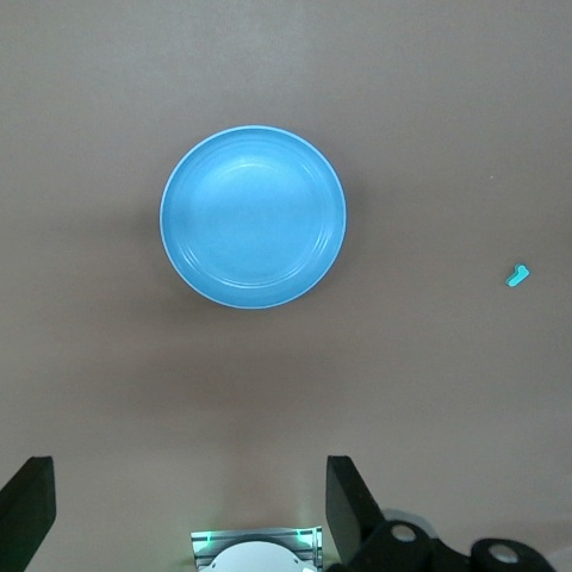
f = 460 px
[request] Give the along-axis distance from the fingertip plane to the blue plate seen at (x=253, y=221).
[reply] approx. 35.5 centimeters
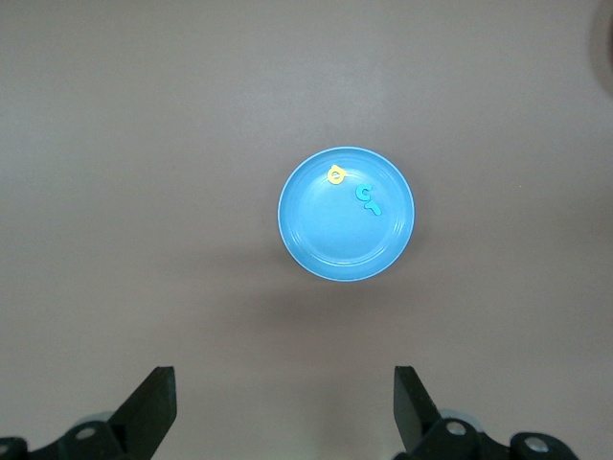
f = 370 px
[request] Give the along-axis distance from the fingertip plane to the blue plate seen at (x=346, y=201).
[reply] approx. 39.8 centimeters
